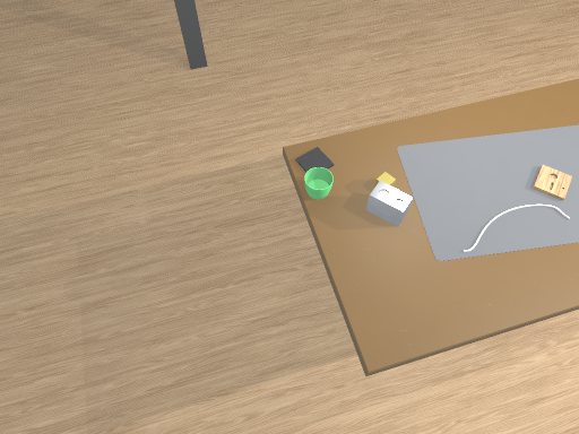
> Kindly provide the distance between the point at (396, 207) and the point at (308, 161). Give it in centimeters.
23.2cm.
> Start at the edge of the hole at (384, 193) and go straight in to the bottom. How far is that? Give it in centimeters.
0.3cm.
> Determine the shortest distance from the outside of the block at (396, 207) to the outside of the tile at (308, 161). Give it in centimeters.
11.7cm.
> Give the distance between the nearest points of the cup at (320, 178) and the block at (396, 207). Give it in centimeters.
8.0cm.
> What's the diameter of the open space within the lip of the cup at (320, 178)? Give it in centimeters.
5.7cm.
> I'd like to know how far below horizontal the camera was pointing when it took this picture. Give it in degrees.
58°.
